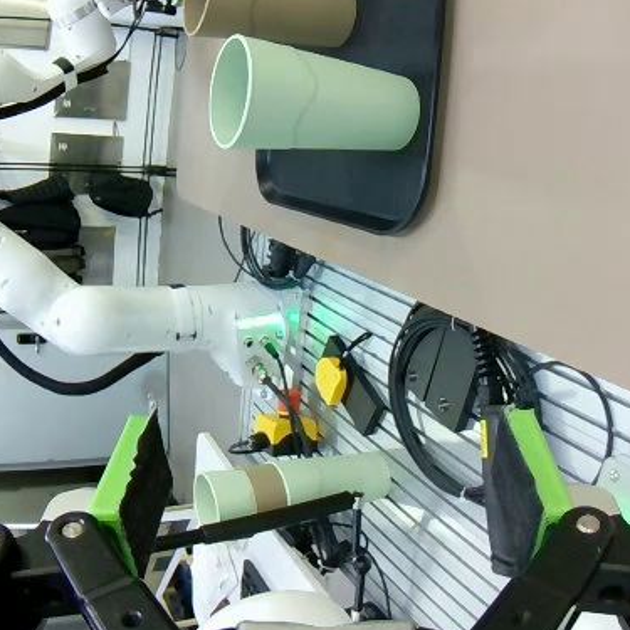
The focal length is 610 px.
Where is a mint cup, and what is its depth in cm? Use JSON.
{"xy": [281, 98], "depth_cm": 42.4}
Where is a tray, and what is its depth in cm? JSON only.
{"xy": [370, 190], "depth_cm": 56.5}
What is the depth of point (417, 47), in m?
0.50
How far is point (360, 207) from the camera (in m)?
0.58
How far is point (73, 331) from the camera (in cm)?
88.4
